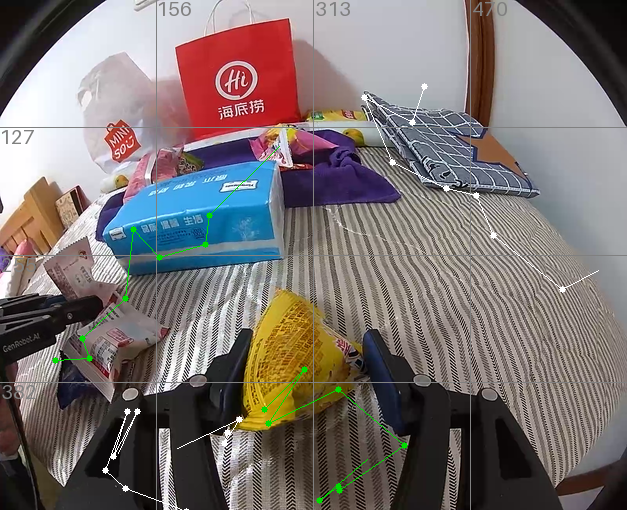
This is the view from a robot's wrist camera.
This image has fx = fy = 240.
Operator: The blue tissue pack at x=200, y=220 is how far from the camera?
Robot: Roughly 15.3 cm.
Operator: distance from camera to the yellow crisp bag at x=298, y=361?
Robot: Roughly 8.3 cm.
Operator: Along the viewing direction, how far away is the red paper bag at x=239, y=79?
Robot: Roughly 33.4 cm.
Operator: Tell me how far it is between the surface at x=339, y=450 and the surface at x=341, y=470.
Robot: Roughly 1.1 cm.
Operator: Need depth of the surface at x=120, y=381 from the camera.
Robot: Roughly 11.4 cm.
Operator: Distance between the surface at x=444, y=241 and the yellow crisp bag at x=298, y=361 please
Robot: Roughly 18.2 cm.
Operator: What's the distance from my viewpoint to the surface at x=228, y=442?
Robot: Roughly 9.6 cm.
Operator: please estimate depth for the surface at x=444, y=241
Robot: Roughly 19.7 cm.
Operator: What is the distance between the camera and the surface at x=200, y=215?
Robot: Roughly 15.1 cm.
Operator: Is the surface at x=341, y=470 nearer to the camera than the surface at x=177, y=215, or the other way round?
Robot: The surface at x=341, y=470.
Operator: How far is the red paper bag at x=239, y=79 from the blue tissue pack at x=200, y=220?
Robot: Roughly 37.9 cm.
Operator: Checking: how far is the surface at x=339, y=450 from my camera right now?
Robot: Roughly 9.4 cm.
